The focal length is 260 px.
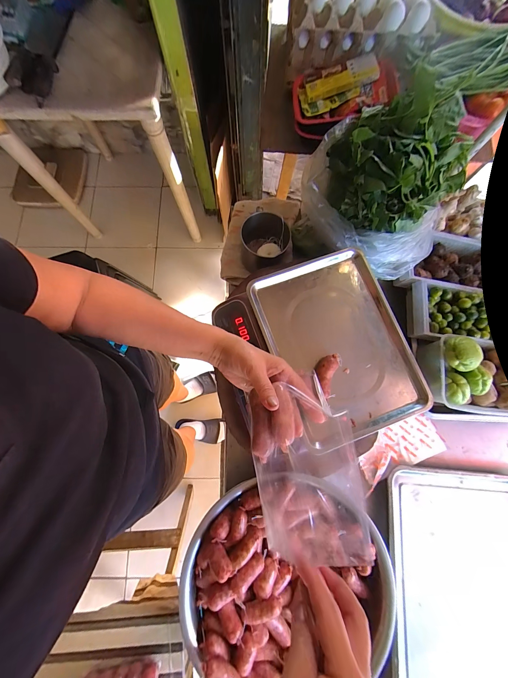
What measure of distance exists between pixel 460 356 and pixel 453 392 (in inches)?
3.05

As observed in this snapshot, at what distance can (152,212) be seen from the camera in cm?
153.5

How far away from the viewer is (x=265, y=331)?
0.477m

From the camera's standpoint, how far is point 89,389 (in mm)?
235

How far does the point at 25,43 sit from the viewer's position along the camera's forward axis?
78.9 cm

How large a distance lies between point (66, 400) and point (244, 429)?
1.232ft

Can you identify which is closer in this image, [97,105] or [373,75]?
[373,75]

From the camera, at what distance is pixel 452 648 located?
0.536 meters

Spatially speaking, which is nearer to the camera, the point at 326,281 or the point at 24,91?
the point at 326,281

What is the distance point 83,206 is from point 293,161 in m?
1.316

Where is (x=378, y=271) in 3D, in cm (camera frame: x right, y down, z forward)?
(26.8, -14.5, 56.0)

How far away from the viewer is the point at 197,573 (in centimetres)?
45.7

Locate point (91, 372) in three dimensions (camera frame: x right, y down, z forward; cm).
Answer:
(-15.3, 3.2, 24.4)

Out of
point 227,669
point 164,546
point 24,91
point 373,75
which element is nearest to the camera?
point 227,669

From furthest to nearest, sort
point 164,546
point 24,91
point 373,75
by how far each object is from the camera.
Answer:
point 164,546
point 24,91
point 373,75

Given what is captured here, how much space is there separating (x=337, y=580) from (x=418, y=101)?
665mm

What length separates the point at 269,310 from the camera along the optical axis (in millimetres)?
479

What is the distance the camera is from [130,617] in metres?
0.493

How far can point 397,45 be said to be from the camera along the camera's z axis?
550mm

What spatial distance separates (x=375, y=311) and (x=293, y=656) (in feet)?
1.490

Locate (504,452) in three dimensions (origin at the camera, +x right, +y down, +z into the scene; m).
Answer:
(0.599, 0.272, 0.620)

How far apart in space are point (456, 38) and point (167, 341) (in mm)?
856
